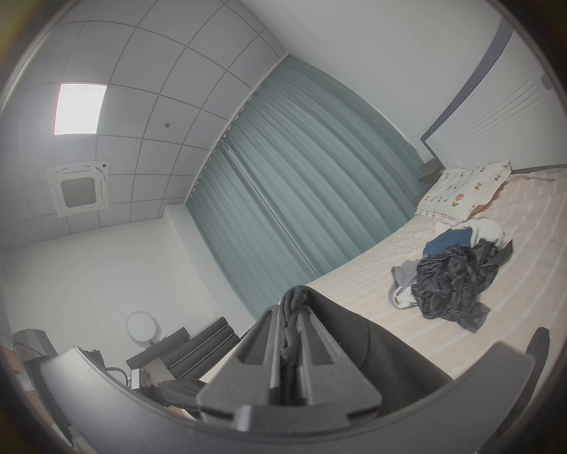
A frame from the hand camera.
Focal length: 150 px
distance camera to point [372, 150]	1.3m
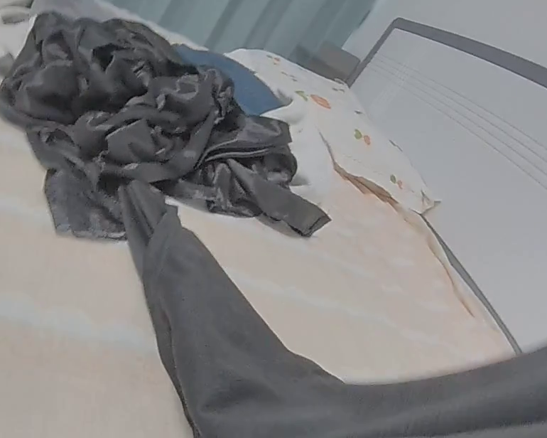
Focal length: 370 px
distance camera to point [381, 128]	1.1m
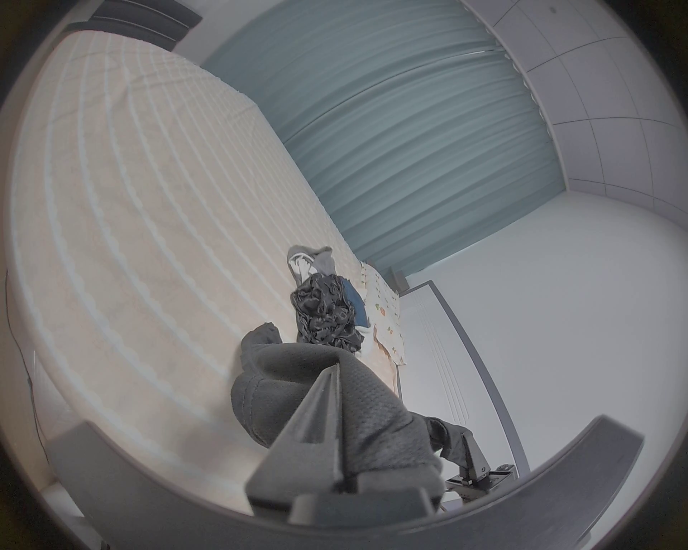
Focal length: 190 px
distance camera to point [425, 364]	0.9m
